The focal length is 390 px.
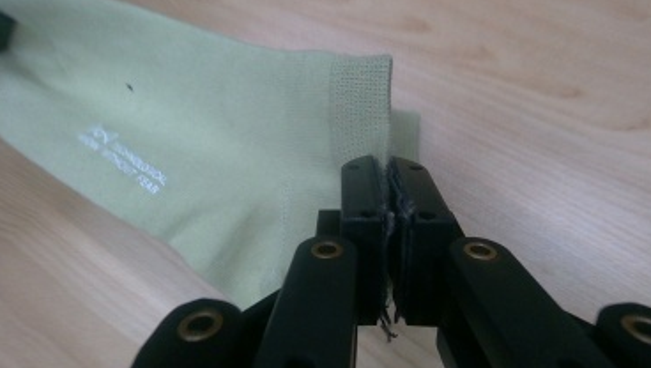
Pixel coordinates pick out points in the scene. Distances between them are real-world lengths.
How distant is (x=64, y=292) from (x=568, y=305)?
0.767ft

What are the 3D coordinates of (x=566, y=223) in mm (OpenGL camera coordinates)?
(109, -18, -169)

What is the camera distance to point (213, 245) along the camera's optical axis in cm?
17.5

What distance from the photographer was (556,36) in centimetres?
19.5

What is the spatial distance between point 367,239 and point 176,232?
127 millimetres

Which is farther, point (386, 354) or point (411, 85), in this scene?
point (411, 85)

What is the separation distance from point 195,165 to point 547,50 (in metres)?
0.187

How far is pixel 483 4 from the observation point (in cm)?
20.7

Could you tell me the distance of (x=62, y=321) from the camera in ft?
0.620

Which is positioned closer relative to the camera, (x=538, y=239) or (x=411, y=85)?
(x=538, y=239)

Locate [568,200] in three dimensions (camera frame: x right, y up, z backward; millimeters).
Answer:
(112, -8, -171)

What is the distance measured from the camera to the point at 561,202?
0.172 meters

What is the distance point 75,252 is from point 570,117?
0.840 ft

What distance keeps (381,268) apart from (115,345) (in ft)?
0.524

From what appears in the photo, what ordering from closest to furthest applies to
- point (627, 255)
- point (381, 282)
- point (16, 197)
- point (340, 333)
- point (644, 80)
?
1. point (340, 333)
2. point (381, 282)
3. point (627, 255)
4. point (644, 80)
5. point (16, 197)

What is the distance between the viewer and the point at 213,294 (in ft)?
0.602

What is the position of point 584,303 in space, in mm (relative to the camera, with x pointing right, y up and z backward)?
(111, -51, -160)

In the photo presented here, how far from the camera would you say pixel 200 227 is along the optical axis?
0.584ft

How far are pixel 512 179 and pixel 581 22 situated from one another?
0.324ft

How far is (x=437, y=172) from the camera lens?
0.184m

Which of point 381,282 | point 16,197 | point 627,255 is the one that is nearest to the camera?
point 381,282

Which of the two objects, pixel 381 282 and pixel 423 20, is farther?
pixel 423 20

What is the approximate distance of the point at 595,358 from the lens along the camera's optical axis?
0.048 metres
